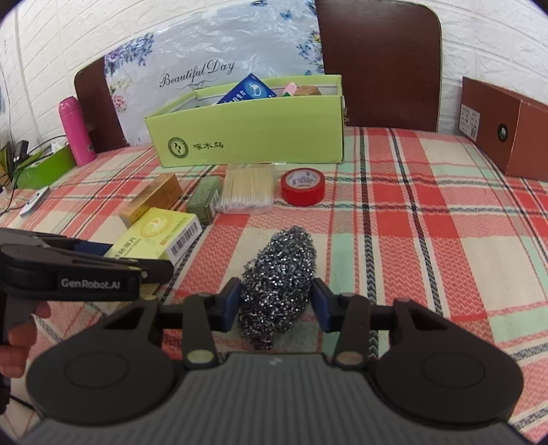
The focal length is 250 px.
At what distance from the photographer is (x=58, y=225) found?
0.992ft

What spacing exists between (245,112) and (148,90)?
1.067ft

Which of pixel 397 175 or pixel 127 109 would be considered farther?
pixel 127 109

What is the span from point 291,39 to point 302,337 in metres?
0.426

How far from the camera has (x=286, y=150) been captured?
0.311m

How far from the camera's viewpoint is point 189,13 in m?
0.352

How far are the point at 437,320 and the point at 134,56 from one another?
2.037ft

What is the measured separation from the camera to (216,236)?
0.234 m

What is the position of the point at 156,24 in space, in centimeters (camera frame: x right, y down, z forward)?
(-24.7, -41.3, 37.1)

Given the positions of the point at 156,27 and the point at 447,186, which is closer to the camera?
the point at 447,186

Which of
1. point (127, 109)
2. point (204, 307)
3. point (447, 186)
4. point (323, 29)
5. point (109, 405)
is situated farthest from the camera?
point (127, 109)

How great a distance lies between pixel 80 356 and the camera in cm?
4.4

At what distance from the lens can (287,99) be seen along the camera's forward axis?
265 mm

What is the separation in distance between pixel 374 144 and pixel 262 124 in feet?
0.535

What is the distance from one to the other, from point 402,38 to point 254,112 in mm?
289

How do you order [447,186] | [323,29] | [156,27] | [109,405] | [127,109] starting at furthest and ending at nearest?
[127,109]
[156,27]
[323,29]
[447,186]
[109,405]

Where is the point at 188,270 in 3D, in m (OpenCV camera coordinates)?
(-0.073, 0.041, 0.204)

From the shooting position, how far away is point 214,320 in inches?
3.67

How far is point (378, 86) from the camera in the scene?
14.25 inches

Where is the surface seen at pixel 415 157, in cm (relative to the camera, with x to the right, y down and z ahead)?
(18.9, -8.5, 29.6)

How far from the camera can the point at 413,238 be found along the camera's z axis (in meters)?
0.199

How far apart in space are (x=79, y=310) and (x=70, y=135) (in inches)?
22.44

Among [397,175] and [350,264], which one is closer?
[350,264]
